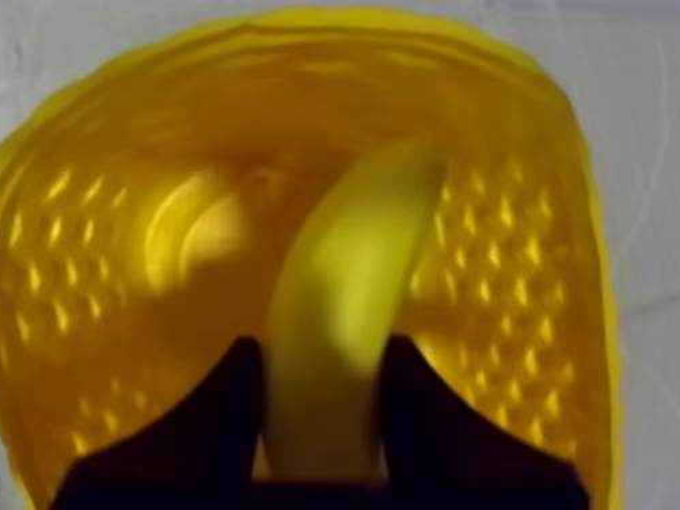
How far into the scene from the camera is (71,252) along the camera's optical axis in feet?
0.540

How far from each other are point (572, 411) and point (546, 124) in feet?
0.319

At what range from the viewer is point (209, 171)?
22.0cm

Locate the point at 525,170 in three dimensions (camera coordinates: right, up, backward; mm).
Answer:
(62, 28, -168)

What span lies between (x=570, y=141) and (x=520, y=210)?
4.0 cm

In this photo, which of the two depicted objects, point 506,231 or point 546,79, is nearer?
point 546,79

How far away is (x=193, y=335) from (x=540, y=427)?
151mm

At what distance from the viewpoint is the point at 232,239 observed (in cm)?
22.7

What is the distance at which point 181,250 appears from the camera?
0.223 metres

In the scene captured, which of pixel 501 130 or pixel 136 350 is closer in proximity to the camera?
pixel 501 130

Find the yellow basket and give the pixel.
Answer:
[277, 21]

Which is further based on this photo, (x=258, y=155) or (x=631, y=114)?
(x=631, y=114)

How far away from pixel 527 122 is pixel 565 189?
0.081 feet

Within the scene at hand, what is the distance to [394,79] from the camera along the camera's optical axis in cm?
16.8

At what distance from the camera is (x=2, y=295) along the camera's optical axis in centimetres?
12.8

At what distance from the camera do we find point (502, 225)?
0.617ft

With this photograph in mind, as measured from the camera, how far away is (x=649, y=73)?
0.261 m

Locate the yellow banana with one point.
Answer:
(340, 258)

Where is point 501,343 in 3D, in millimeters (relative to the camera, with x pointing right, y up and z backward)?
(65, -36, -204)
